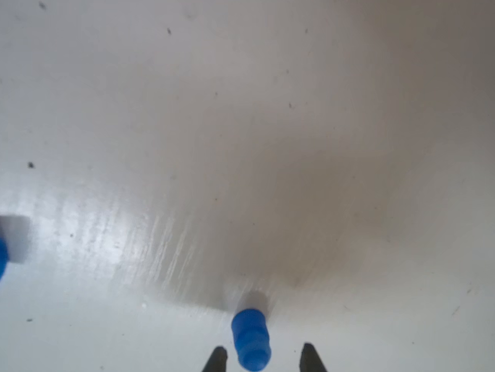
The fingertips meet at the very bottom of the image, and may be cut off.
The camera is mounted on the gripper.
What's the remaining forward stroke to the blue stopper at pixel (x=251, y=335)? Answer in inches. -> 0.5 inches
